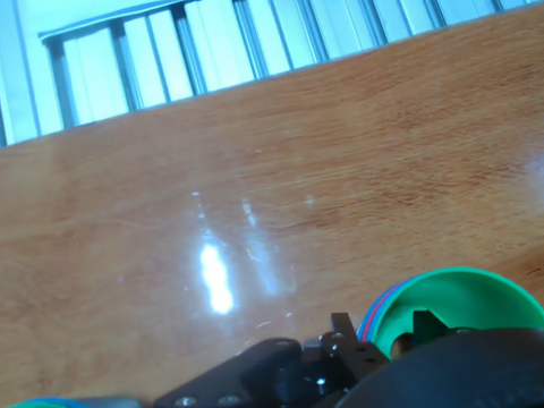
depth reading for the surface at (64, 315): 0.33 m
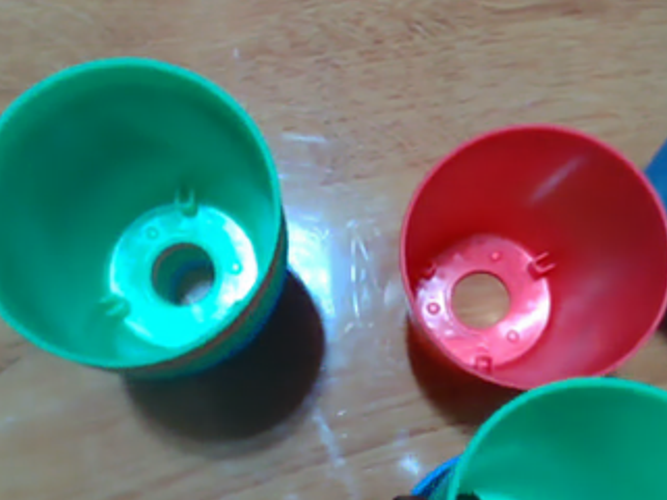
depth reading for the surface at (526, 368): 0.34 m
